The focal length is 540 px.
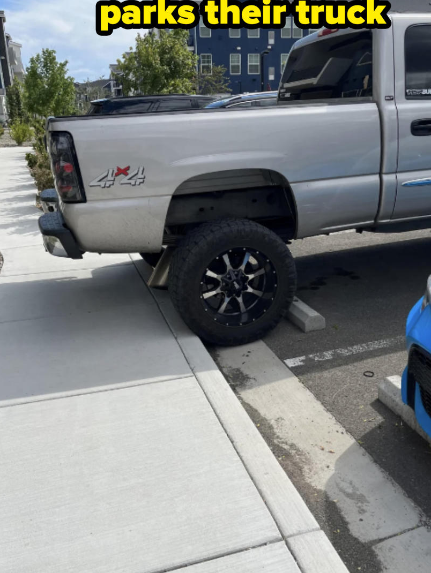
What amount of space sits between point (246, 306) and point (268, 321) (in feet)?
0.64

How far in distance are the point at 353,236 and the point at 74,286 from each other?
356cm

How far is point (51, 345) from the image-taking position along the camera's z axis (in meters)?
3.90

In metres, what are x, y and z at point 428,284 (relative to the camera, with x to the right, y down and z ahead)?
(1.06, -0.01, 2.69)

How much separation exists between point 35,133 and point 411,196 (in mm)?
14370

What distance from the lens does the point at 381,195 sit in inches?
163

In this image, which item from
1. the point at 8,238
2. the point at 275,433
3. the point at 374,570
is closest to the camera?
the point at 374,570

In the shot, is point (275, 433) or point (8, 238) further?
point (8, 238)

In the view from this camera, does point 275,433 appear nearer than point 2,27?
Yes

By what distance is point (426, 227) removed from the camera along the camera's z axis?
14.6ft

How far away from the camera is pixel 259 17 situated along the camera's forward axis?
819 centimetres

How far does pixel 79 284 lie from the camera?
529cm

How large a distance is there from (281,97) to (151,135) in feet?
9.02

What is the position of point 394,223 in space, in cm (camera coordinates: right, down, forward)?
(144, -51, 435)

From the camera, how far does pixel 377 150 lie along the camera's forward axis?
4031mm

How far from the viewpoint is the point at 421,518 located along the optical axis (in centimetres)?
234

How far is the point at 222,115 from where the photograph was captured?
11.9 ft

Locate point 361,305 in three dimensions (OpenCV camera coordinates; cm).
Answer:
(126, 16, 465)

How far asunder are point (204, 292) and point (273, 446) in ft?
4.37

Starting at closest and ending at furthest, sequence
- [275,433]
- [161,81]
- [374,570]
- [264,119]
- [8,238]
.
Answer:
1. [374,570]
2. [275,433]
3. [264,119]
4. [8,238]
5. [161,81]

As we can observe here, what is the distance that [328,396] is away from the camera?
3.31 meters

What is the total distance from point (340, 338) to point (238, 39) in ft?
195

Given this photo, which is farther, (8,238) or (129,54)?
(129,54)
